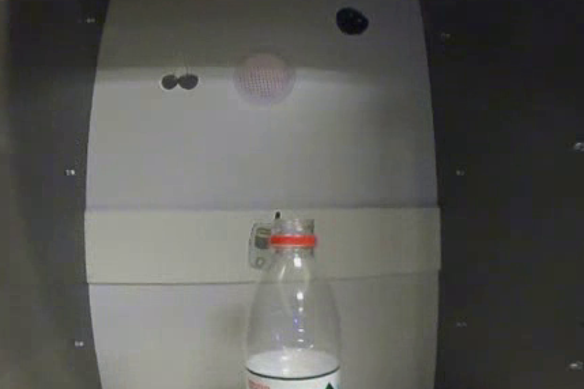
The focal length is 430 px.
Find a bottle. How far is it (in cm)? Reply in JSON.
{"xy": [293, 314], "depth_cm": 25.8}
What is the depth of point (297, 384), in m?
0.242
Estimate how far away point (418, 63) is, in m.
0.459
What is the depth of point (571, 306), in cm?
24.8
